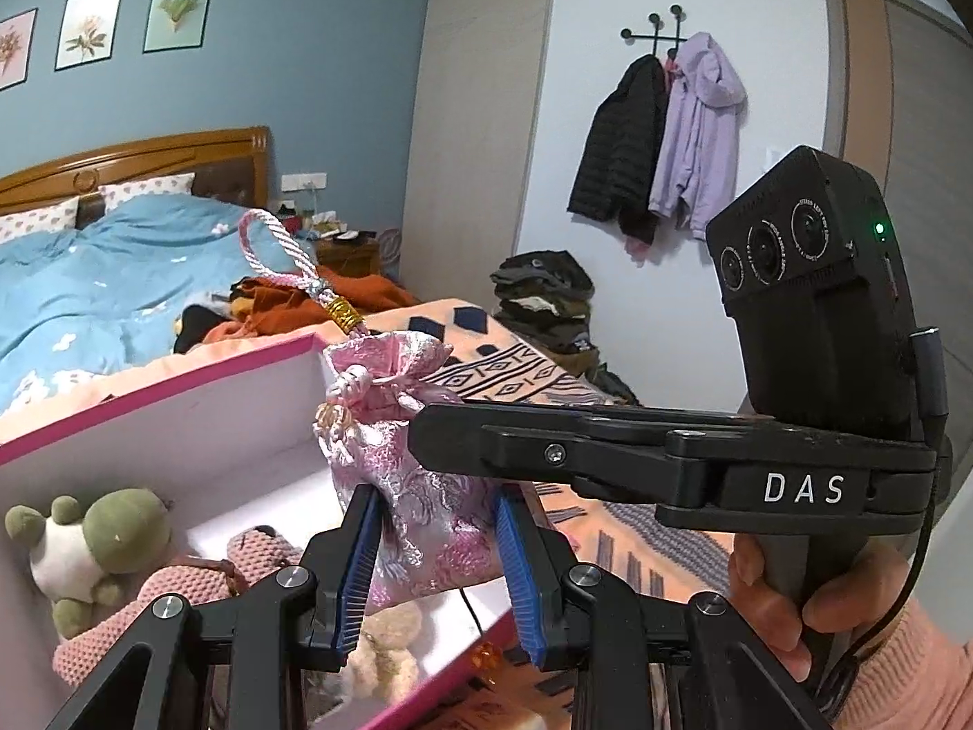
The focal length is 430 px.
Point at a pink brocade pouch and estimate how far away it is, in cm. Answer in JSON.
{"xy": [416, 494], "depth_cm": 11.7}
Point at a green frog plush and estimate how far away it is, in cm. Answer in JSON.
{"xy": [90, 536], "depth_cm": 18.3}
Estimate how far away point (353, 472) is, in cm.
11.8
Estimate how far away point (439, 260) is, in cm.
222.5
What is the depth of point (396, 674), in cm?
19.3
